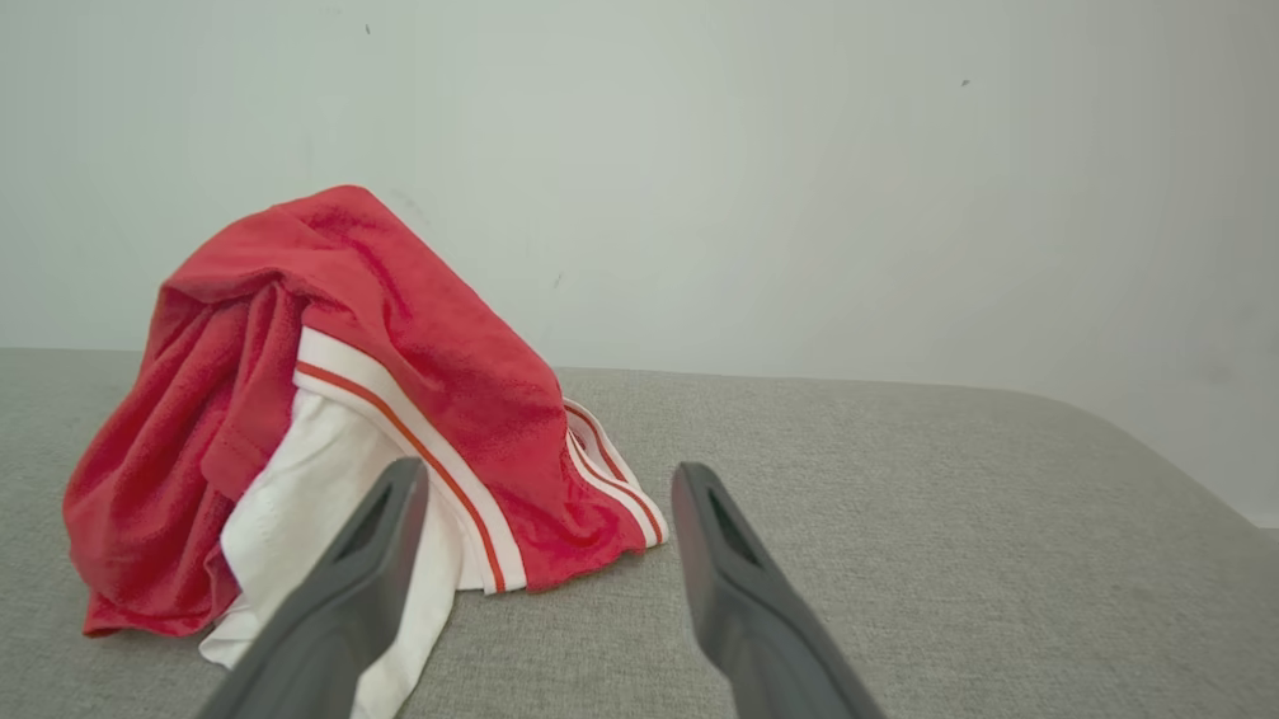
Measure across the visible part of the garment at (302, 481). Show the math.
Actual size ≈ 17.5 cm
Opposite edges: (86, 631), (515, 335)
Apparent size = sqrt((515 - 86)^2 + (631 - 335)^2) = 521 px
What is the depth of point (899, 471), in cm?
31.3
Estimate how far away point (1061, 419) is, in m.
0.389
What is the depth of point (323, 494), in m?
0.185
